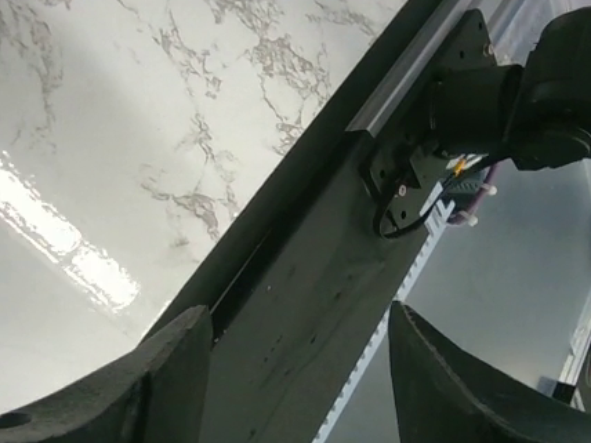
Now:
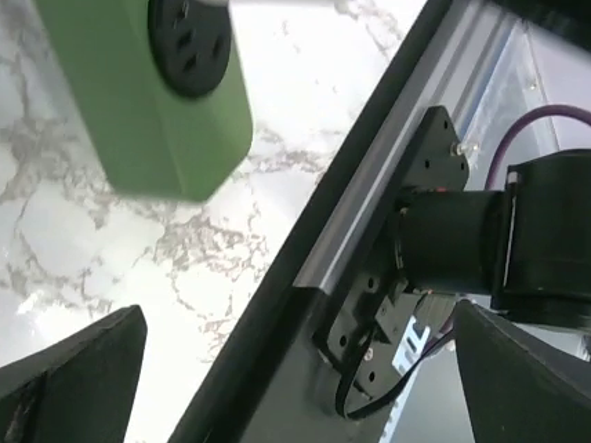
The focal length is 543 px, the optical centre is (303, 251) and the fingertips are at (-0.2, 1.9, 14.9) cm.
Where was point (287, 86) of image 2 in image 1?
out of view
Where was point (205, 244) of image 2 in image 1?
[285, 62]
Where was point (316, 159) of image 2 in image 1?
[371, 25]
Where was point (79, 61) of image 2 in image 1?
out of view
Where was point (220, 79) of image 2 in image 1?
out of view
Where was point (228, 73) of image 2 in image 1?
out of view
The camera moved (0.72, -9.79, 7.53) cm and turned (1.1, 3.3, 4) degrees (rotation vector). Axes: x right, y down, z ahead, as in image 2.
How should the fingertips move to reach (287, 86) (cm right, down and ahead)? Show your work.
In image 1: out of view, so can't triangulate
Estimated depth ≈ 27.0 cm
Right of the camera = (x - centre x) · depth / focal length = (287 - 303) · 27.0 / 543 = -0.8 cm
Down from the camera = (y - centre y) · depth / focal length = (86 - 251) · 27.0 / 543 = -8.2 cm
Offset = (right, down, depth) - fingertips = (-0.8, -8.2, 27.0) - (-0.2, 1.9, 14.9) = (-0.6, -10.1, 12.1) cm
Would the fingertips close on that exact spot? no
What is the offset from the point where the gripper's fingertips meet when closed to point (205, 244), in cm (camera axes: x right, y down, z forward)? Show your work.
In image 1: (285, 62)
Lens distortion: small
Without the rotation = (285, 62) rotated by (-1.1, -3.3, -4) degrees = (241, 76)
Parallax in y = 76 - 244 = -168 px
Pixels from centre = 76 - 251 = -175 px
Depth = (focal length · move down - pixels from centre · move ahead) / parallax = (543 · (-9.79) - (-175) · 7.53) / (-168) = (-5315.97 - (-1317.75)) / (-168) = -3998.22 / (-168) = 23.8 cm
Right of the camera = (x - centre x) · depth / focal length = (205 - 303) · 23.8 / 543 = -4.3 cm
Down from the camera = (y - centre y) · depth / focal length = (244 - 251) · 23.8 / 543 = -0.3 cm
Offset = (right, down, depth) - fingertips = (-4.3, -0.3, 23.8) - (-0.2, 1.9, 14.9) = (-4.1, -2.2, 8.9) cm
Would the fingertips close on that exact spot? no
